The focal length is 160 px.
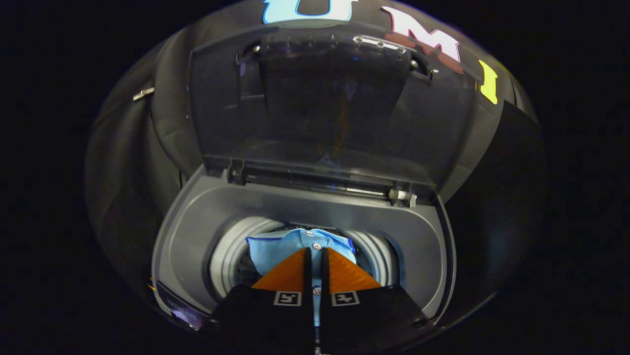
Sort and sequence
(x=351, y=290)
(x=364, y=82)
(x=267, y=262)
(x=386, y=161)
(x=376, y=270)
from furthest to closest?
(x=376, y=270) > (x=386, y=161) > (x=267, y=262) > (x=364, y=82) > (x=351, y=290)

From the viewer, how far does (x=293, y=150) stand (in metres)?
0.181

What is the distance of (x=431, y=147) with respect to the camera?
153 mm

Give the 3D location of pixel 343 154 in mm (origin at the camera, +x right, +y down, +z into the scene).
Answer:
(28, -38, 177)

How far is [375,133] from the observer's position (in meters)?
0.156

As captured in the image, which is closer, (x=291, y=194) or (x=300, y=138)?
(x=300, y=138)

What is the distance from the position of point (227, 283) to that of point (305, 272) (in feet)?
0.527

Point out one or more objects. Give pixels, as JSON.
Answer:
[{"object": "small metal clip", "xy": [143, 93]}]

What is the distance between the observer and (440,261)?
128mm

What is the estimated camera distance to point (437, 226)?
163 mm

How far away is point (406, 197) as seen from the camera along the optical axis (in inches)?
7.54

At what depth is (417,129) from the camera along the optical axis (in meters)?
0.143

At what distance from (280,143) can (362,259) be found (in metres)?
0.223

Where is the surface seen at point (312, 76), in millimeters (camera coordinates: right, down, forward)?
(-6, -117, 119)

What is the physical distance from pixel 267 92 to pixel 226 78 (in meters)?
0.059

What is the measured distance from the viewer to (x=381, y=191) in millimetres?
202

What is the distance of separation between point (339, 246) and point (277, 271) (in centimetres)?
7.8
